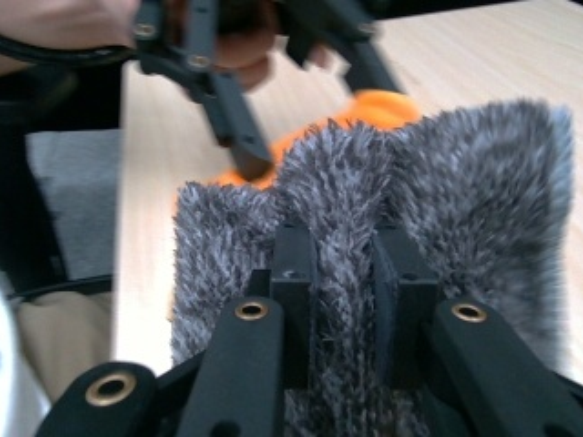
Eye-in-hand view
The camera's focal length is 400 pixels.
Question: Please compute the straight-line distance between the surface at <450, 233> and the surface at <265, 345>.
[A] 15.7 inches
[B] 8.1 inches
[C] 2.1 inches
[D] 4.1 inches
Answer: [C] 2.1 inches

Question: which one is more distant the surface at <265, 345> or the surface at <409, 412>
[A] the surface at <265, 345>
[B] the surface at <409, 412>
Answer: [B] the surface at <409, 412>

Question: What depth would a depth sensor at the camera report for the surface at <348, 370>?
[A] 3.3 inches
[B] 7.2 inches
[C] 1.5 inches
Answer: [A] 3.3 inches

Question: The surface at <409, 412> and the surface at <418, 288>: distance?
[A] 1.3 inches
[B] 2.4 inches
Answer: [A] 1.3 inches

